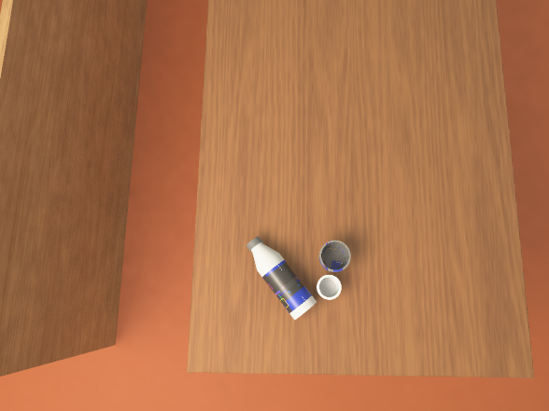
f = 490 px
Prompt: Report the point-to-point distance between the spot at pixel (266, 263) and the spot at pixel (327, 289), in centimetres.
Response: 13

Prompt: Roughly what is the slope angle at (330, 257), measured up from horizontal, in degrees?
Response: 0

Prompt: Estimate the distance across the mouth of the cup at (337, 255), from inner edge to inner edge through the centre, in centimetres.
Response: 5

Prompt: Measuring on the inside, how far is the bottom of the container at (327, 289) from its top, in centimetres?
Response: 4

